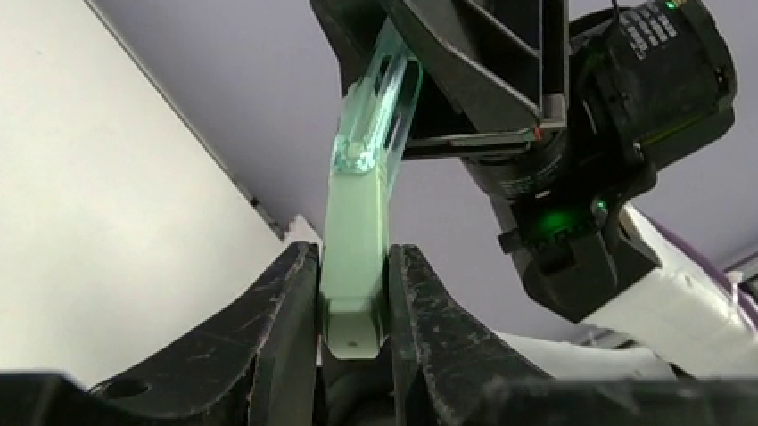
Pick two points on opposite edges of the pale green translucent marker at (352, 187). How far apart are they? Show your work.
True size ≈ 1.4 cm
Endpoints: (328, 184), (390, 193)
Size in pixels = √((390 − 328)² + (193 − 184)²) = 63 px
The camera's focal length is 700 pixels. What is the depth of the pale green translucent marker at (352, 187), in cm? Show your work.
Distance = focal length × true size / size in pixels = 700 × 1.4 / 63 = 15.6 cm
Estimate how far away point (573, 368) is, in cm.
45.3
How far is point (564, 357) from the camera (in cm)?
46.0
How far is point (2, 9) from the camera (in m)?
0.500
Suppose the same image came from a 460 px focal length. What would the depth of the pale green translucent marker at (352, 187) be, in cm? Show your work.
Distance = focal length × true size / size in pixels = 460 × 1.4 / 63 = 10.2 cm
